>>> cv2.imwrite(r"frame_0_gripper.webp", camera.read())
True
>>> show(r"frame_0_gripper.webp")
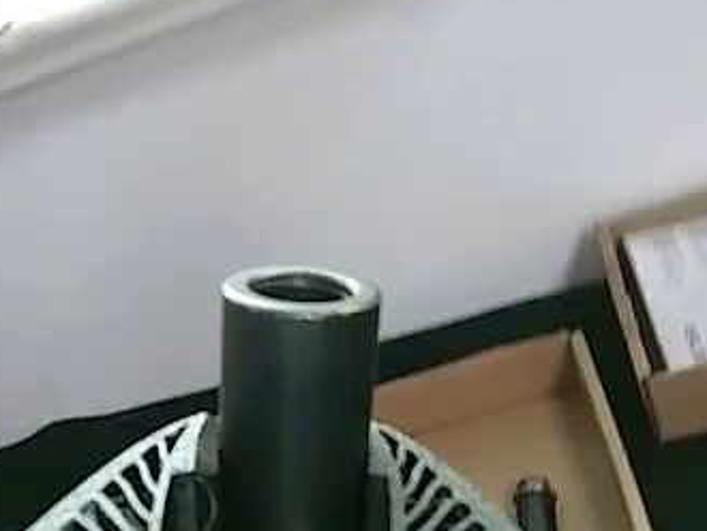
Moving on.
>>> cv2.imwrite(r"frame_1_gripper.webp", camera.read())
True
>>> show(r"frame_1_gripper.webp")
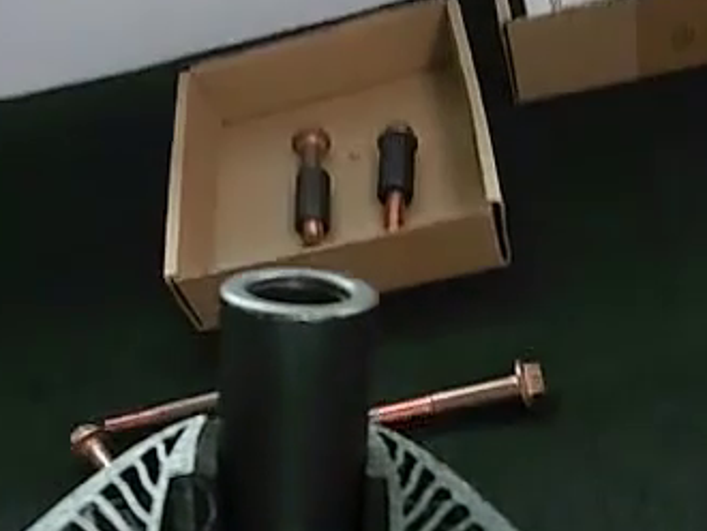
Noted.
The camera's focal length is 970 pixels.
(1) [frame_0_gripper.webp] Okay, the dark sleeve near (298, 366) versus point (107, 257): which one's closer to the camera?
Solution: The dark sleeve near (298, 366).
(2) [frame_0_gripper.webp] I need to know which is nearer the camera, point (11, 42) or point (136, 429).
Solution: Point (11, 42) sits closer.
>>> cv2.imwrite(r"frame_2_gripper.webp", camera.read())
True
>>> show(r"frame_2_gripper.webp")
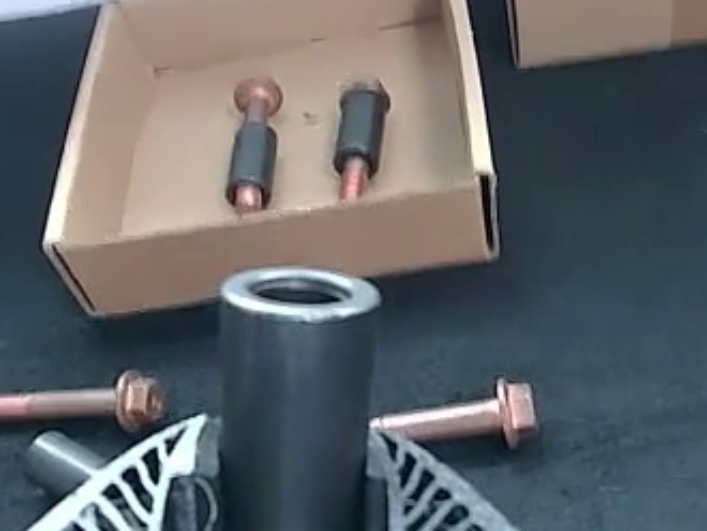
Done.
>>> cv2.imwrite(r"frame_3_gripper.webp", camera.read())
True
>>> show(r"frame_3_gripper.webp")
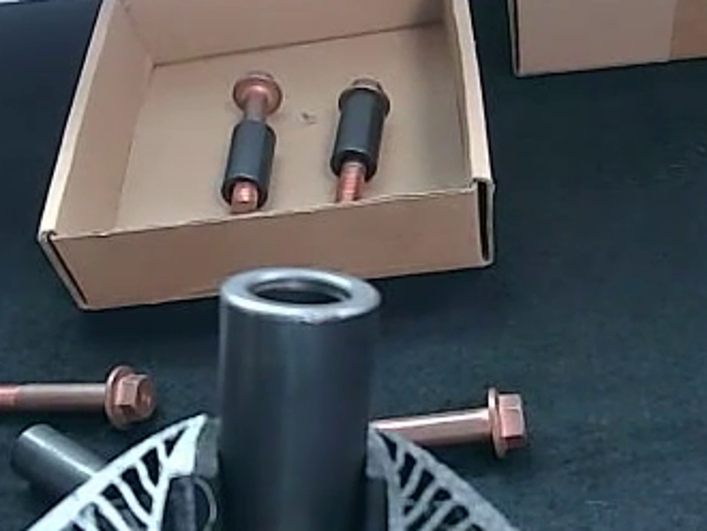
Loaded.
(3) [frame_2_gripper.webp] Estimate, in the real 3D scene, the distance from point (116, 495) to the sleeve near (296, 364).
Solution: Close to 0.027 m.
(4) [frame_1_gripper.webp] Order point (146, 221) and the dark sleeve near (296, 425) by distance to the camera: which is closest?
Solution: The dark sleeve near (296, 425) sits closer.
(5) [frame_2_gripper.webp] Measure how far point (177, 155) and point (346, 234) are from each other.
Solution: The distance is about 0.120 m.
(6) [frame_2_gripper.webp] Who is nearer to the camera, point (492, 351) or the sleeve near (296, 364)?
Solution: The sleeve near (296, 364), it seems.
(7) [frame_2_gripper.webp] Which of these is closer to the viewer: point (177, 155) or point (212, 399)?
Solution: Point (212, 399), I think.
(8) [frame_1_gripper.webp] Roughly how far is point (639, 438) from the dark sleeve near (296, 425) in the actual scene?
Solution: Just about 0.281 m.
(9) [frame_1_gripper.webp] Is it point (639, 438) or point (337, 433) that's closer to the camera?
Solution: Point (337, 433) is nearer the lens.
